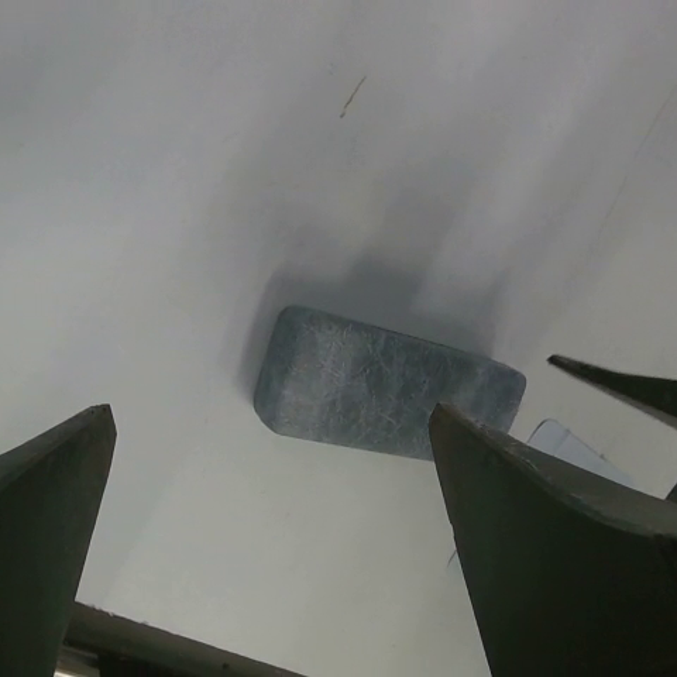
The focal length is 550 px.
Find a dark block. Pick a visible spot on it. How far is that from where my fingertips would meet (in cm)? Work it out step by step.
Where the fingertips would meet: at (268, 408), depth: about 14.9 cm
Dark block: at (342, 381), depth: about 29.0 cm
Ahead = object depth - fingertip depth = 29.0 - 14.9 = 14.1 cm
Right of the fingertips: about 3.7 cm
Down from the fingertips: about 0.3 cm
Straight-line distance = sqrt(ahead^2 + right^2 + down^2) = sqrt(14.1^2 + 3.7^2 + 0.3^2) = 14.6 cm
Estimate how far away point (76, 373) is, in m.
0.273
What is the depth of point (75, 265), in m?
0.260
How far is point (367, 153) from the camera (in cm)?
29.8
